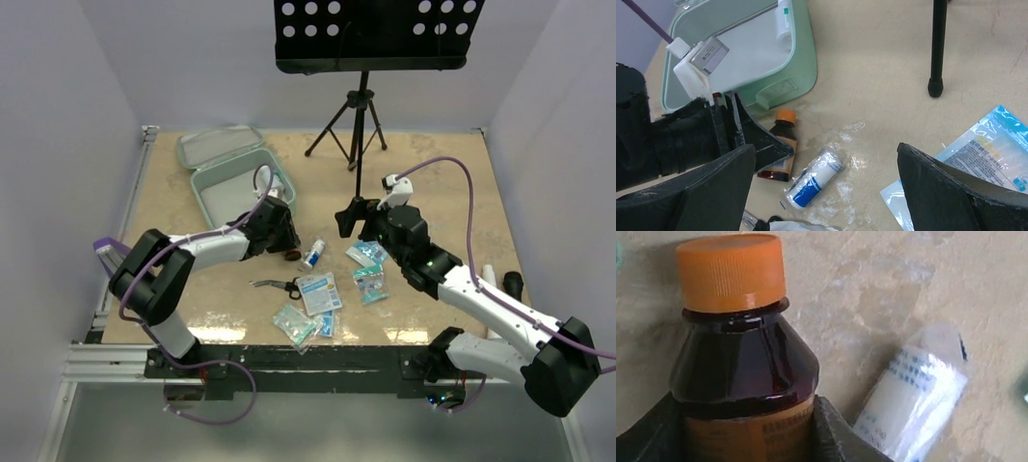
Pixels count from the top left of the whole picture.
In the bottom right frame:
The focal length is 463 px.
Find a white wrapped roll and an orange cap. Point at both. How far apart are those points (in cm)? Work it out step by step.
White wrapped roll: pixel (910, 396), depth ~ 16.6 cm
Orange cap: pixel (732, 275), depth ~ 11.4 cm
Gap across the image ~ 7.0 cm
Depth gap = 16.6 - 11.4 = 5.2 cm
Total distance = sqrt(gap across the image**2 + depth gap**2) = sqrt(7.0**2 + 5.2**2) = 8.7 cm
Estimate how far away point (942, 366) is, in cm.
16.5
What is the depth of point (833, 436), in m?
0.105
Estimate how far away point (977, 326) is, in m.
0.207
